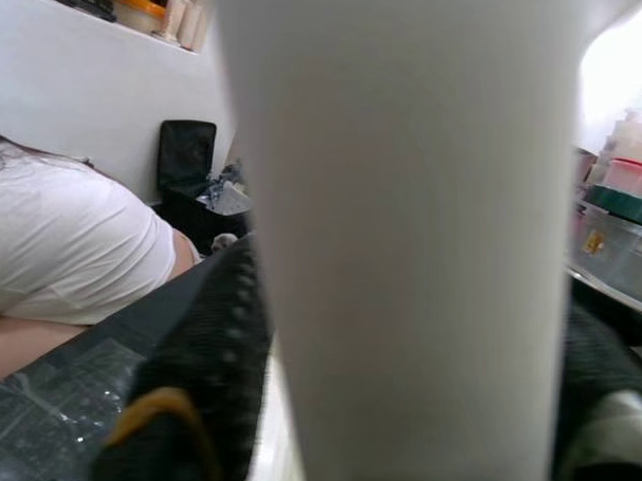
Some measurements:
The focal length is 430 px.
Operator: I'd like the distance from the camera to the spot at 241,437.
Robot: 62 mm.
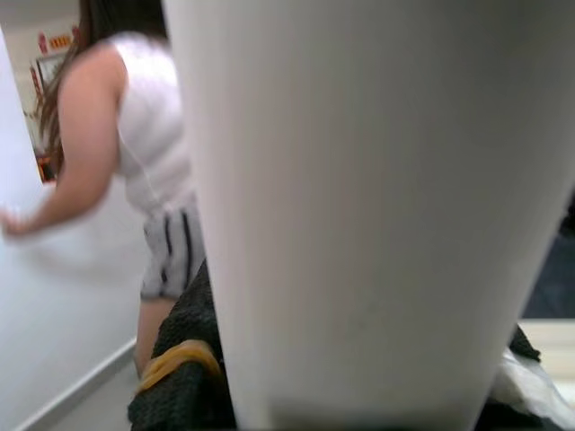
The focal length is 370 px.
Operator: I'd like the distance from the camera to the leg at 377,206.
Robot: 49 mm.
